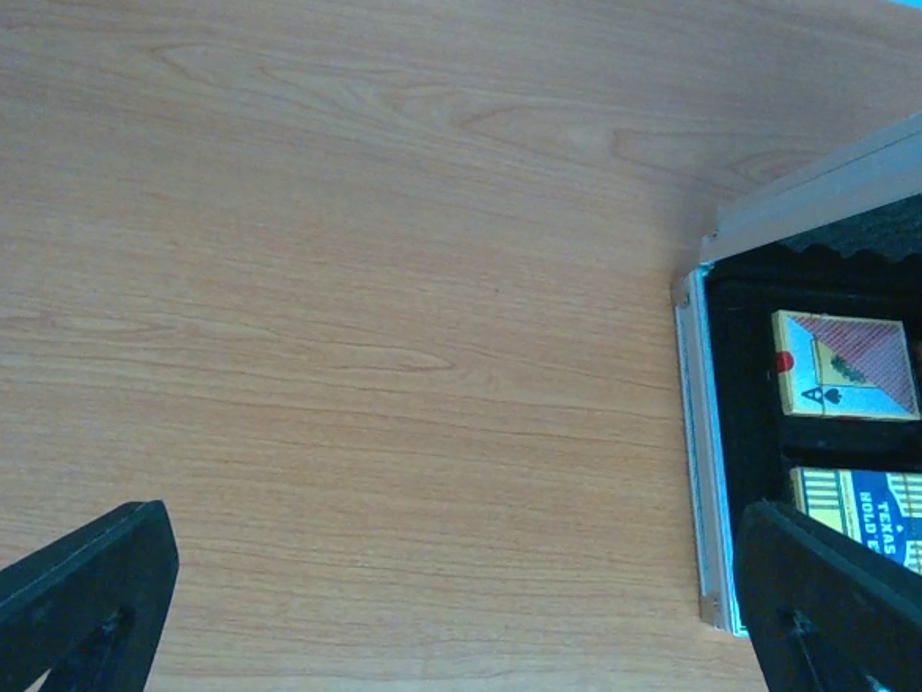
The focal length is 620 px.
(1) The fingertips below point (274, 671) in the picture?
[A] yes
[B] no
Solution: [B] no
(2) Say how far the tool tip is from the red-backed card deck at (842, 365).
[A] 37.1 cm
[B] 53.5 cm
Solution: [A] 37.1 cm
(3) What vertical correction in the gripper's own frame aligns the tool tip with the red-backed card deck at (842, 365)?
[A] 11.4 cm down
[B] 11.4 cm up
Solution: [A] 11.4 cm down
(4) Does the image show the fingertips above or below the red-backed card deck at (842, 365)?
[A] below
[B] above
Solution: [A] below
